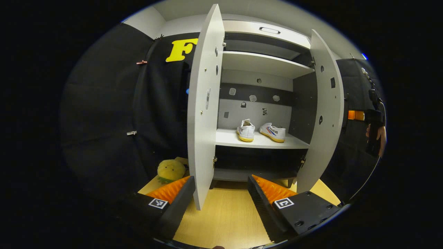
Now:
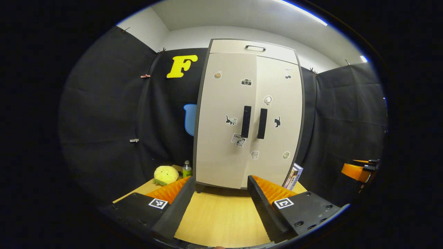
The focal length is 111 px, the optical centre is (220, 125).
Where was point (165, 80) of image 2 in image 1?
[164, 65]
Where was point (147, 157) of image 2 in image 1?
[147, 151]
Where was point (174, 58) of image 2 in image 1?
[174, 42]
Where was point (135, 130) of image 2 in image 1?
[132, 122]
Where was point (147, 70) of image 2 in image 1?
[144, 56]
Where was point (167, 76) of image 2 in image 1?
[166, 60]
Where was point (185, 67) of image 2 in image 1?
[186, 50]
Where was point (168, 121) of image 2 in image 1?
[168, 108]
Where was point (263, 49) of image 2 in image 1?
[278, 32]
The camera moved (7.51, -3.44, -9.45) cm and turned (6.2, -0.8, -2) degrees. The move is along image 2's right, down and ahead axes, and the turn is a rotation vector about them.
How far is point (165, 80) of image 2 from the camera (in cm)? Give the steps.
Same point in image 1: (164, 65)
Lens distortion: too large to triangulate
Estimated depth ≈ 89.4 cm
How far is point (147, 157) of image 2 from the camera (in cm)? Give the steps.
Same point in image 1: (147, 151)
Lens distortion: too large to triangulate
Estimated depth ≈ 93.8 cm
